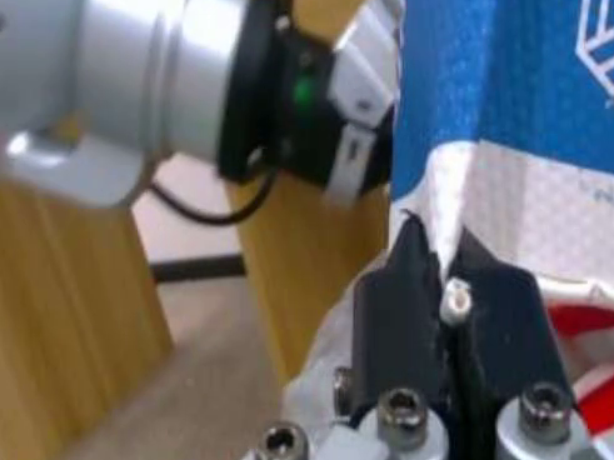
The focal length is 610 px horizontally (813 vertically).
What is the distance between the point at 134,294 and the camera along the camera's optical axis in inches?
50.02

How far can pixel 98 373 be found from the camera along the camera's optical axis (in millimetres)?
1197

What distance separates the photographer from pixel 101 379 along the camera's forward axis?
1203mm

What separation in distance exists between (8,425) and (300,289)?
0.71 m

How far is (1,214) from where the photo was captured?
1077 millimetres

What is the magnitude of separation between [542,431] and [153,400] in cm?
118.9

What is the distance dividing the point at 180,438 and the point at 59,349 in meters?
0.26

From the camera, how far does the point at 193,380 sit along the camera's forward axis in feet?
4.00

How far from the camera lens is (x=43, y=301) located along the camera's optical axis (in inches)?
44.13

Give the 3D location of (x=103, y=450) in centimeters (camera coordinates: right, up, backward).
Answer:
(-35.7, -29.4, -111.5)

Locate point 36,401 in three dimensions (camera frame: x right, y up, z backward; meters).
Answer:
(-0.462, -0.224, -1.102)

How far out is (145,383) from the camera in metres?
1.28

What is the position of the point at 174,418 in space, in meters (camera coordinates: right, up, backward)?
(-0.236, -0.255, -1.123)

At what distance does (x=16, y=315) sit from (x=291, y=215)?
2.216 feet

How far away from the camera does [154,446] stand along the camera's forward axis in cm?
106.6

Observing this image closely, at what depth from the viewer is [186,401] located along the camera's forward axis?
1151 millimetres
